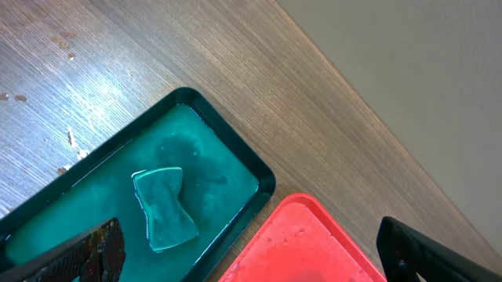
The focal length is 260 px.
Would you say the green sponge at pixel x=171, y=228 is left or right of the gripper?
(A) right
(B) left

B

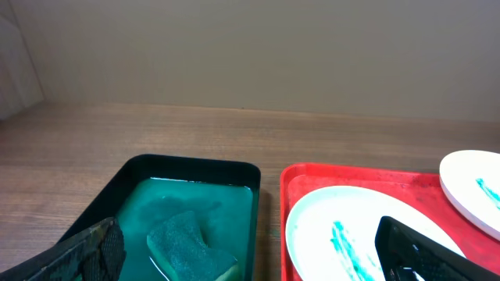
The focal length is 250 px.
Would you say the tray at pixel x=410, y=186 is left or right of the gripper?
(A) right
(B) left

A

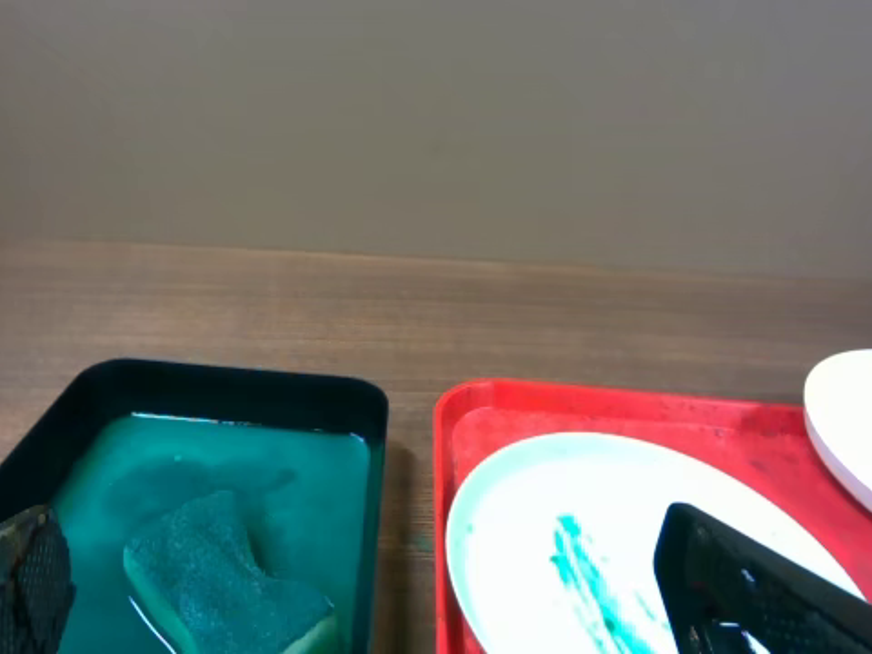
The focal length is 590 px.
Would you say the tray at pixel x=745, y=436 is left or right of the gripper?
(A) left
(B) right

B

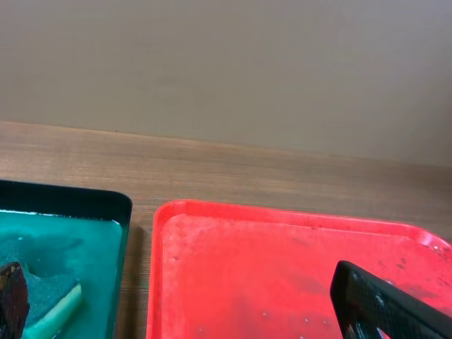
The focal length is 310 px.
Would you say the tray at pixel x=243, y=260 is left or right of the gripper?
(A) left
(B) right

B

